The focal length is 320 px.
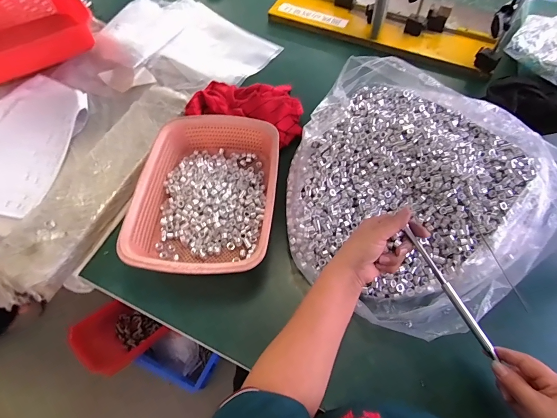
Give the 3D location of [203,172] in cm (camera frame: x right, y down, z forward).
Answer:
(-13.3, -6.7, 59.0)

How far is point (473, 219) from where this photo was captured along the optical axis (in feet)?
1.62

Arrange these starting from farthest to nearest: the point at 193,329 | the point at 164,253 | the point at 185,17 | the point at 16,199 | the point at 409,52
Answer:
the point at 185,17 → the point at 409,52 → the point at 16,199 → the point at 164,253 → the point at 193,329

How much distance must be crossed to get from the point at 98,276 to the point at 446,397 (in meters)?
0.55

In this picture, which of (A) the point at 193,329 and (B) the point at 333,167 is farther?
(B) the point at 333,167

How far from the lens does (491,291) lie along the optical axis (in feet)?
1.48

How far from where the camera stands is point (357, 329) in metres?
0.47

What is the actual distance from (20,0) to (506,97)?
3.952 ft

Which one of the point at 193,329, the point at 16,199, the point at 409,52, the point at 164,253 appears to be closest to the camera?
the point at 193,329

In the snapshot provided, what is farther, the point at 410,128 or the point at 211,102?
the point at 211,102

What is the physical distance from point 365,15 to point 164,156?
629 mm

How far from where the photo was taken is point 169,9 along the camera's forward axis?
2.794 ft

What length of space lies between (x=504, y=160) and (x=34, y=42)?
1.05 m

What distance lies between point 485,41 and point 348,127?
47.7 cm

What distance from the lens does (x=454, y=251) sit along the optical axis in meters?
0.48

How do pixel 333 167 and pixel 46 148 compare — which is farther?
pixel 46 148

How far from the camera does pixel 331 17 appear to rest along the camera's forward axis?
2.716 ft

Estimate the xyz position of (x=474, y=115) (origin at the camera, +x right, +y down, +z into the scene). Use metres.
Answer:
(0.369, -0.177, 0.568)

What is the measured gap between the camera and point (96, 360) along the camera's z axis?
3.232 ft

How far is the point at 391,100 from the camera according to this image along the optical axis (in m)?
0.61

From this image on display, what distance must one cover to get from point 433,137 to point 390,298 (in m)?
0.30

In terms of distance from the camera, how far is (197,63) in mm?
826

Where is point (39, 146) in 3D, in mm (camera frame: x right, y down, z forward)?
(-457, -120, 654)
